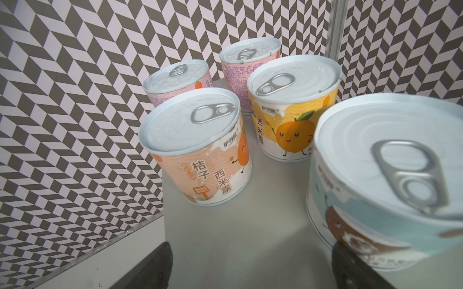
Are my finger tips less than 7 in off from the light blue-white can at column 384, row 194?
Yes.
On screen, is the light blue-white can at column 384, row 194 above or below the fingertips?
Above.
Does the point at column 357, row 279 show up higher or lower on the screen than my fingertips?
Lower.
